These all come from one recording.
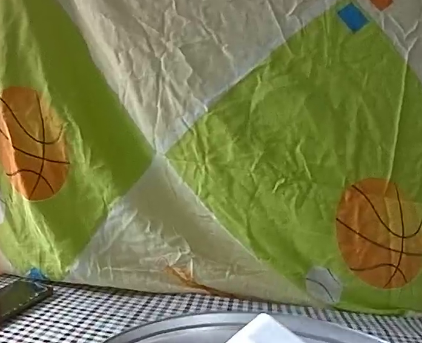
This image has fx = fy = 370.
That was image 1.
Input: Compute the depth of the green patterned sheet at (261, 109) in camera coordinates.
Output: The camera sees the green patterned sheet at (261, 109) at a depth of 48.5 cm.
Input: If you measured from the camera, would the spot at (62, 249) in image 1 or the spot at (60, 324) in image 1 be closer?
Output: The spot at (62, 249) in image 1 and the spot at (60, 324) in image 1 differ in depth, and the closer of them is the spot at (60, 324) in image 1.
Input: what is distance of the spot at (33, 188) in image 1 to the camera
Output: The distance from the camera to the spot at (33, 188) in image 1 is 48.6 cm.
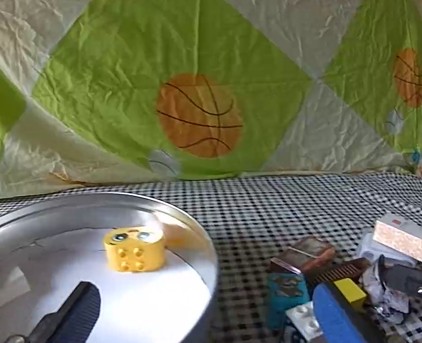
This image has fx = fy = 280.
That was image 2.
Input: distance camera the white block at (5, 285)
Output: The range from the camera to the white block at (5, 285) is 19.4 cm.
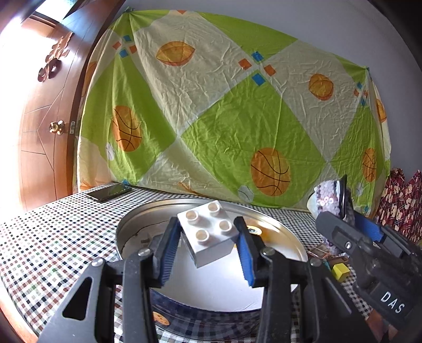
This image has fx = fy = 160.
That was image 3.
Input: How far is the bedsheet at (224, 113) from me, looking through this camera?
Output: The distance between the camera and the bedsheet at (224, 113) comes out to 47.5 cm.
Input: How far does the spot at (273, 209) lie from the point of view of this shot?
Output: From the lens, the spot at (273, 209) is about 54.7 cm away.
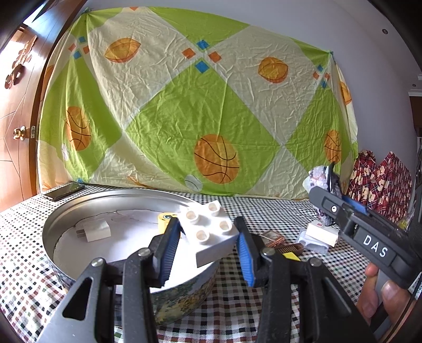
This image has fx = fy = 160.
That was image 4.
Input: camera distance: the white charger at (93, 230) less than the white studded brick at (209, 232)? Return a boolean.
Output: False
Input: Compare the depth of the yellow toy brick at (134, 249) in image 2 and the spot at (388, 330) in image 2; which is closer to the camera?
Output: Of the spot at (388, 330) in image 2 and the yellow toy brick at (134, 249) in image 2, the one nearer the lens is the spot at (388, 330) in image 2.
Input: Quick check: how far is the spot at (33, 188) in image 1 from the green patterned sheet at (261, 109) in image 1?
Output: A string stretched from the spot at (33, 188) in image 1 to the green patterned sheet at (261, 109) in image 1 would measure 32.9 cm.
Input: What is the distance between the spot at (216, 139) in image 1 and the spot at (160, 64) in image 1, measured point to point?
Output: From the spot at (216, 139) in image 1 to the spot at (160, 64) in image 1 it is 13.1 cm.
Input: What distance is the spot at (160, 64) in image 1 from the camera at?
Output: In camera coordinates, the spot at (160, 64) in image 1 has a depth of 49.0 cm.
